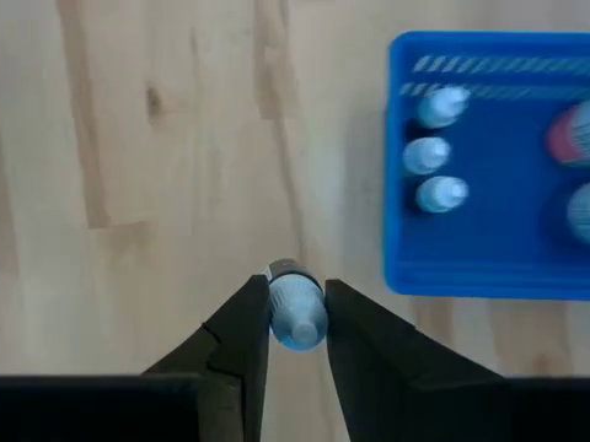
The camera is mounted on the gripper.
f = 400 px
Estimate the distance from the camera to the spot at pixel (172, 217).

Maybe 225 mm.

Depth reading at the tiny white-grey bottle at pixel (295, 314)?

It's roughly 95 mm from the lens.

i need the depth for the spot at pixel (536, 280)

Estimated at 196 mm.

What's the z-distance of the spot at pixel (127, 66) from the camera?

Approximately 226 mm.

